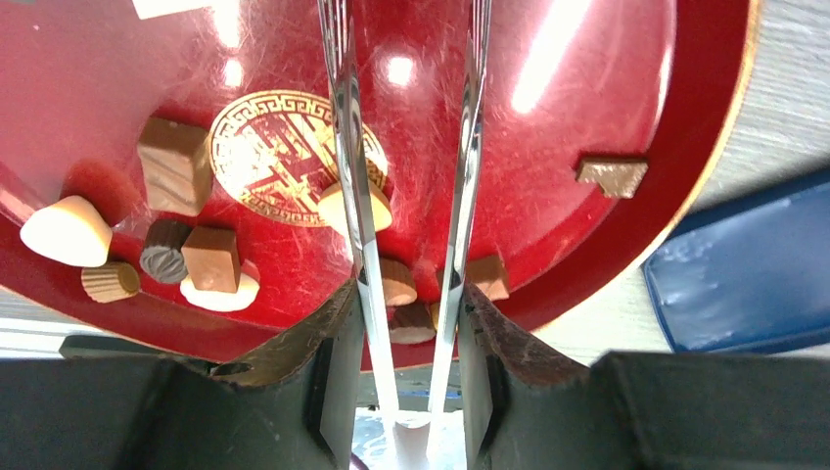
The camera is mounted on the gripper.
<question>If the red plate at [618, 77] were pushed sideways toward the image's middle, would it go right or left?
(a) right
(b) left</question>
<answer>b</answer>
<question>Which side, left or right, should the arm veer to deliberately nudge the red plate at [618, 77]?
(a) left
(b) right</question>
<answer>b</answer>
